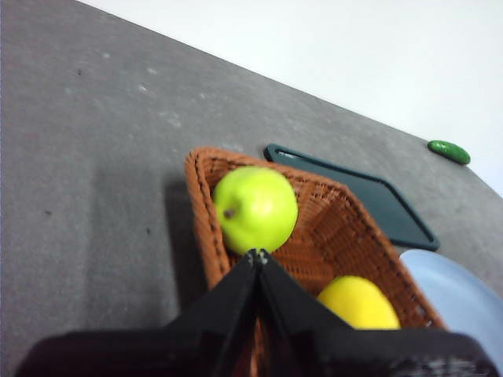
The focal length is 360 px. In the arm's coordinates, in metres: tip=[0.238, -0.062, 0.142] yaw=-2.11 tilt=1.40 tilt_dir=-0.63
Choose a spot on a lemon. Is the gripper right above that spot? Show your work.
Lemon: at (358, 304)
Where the gripper would land: below the picture
Error right in the picture ≈ 0.112 m
Error up in the picture ≈ 0.073 m
Picture right, in the arm's axes = (cos(yaw), sin(yaw)) = (cos(-2.11), sin(-2.11)) = (-0.513, -0.858)
Picture up, in the arm's axes = (-sin(yaw), cos(yaw)) = (0.858, -0.513)
Move = error right · picture right + error up · picture up = 0.112 · (-0.513, -0.858) + 0.073 · (0.858, -0.513) = (0.005, -0.134) m
New position = tip + move = (0.238, -0.062) + (0.005, -0.134) = (0.243, -0.196) m
Distance to move = √(0.005² + (-0.134)²) = 0.134 m
Lined up (within 0.02 m)? 0.134 ≥ 0.02, so no
